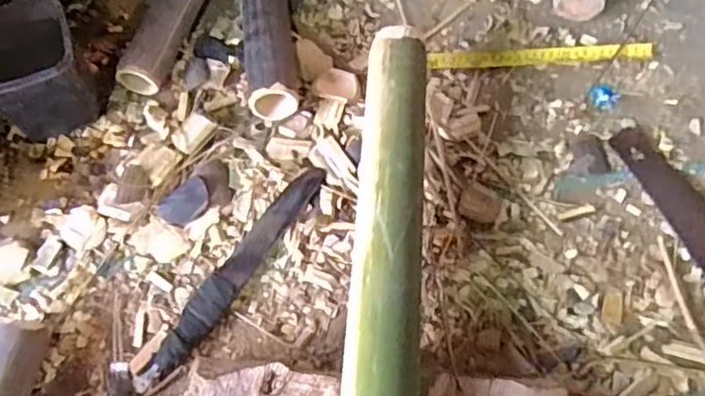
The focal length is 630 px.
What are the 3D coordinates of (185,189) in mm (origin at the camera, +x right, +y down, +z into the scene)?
(-186, -10, 687)

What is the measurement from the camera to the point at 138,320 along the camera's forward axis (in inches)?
24.92

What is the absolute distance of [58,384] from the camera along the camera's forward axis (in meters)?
0.603

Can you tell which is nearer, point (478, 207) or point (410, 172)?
point (410, 172)

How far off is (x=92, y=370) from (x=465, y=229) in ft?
1.314

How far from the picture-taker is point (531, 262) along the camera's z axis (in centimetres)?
66.2

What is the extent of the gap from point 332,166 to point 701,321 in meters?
0.396

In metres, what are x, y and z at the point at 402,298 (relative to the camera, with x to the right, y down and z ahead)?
(0.042, 0.085, 0.542)

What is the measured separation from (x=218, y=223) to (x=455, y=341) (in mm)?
273

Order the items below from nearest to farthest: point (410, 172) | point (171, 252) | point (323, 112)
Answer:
point (410, 172) → point (171, 252) → point (323, 112)

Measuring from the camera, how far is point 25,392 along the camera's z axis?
0.572 m

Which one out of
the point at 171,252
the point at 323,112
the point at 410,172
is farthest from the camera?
the point at 323,112

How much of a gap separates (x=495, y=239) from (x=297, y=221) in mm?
207

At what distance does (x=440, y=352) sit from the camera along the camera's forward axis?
2.059 feet

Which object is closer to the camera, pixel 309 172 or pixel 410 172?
pixel 410 172

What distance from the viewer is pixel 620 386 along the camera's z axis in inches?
24.24

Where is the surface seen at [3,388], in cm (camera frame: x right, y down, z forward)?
(-31.3, 17.1, 55.5)

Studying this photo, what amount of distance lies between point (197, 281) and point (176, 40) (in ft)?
0.986

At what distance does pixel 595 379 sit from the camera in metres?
0.617

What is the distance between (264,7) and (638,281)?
19.69 inches

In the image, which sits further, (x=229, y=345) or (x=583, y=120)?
(x=583, y=120)

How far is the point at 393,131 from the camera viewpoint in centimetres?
60.3

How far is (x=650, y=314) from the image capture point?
2.113ft
